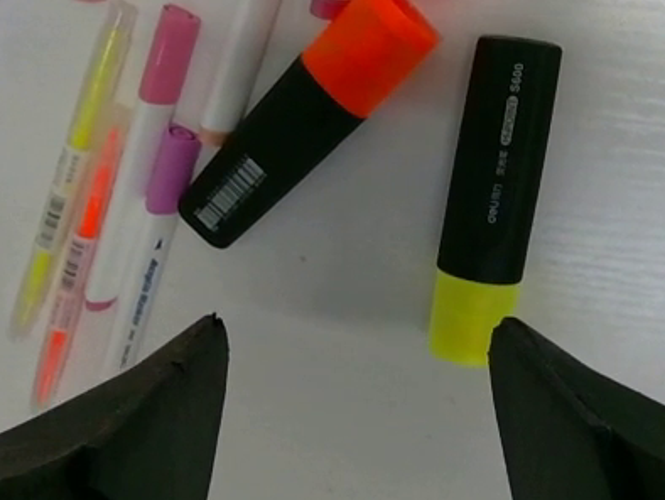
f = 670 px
How far from the surface at (x=98, y=7) is the surface at (x=549, y=394)? about 7.5 inches
Compute the depth of the surface at (x=98, y=7) in camera coordinates. about 8.6 inches
Estimate the true distance between the surface at (x=272, y=249) and the surface at (x=557, y=98). about 4.3 inches
Report the depth value at the surface at (x=456, y=331). about 8.4 inches
Which is nearest the camera out of the surface at (x=549, y=394) and the surface at (x=493, y=103)? the surface at (x=549, y=394)
